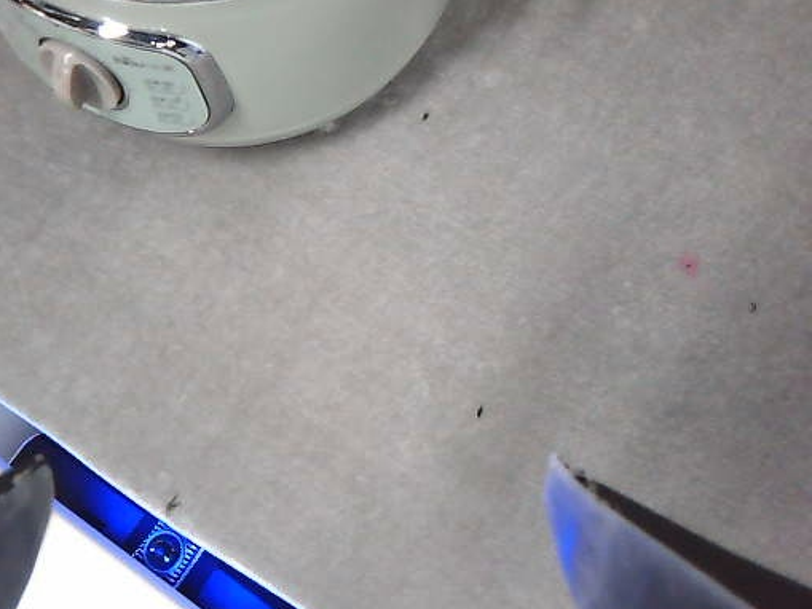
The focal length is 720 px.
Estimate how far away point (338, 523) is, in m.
0.359
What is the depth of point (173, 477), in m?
0.368
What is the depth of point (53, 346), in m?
0.387
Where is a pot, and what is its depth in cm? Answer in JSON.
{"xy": [256, 70], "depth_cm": 31.7}
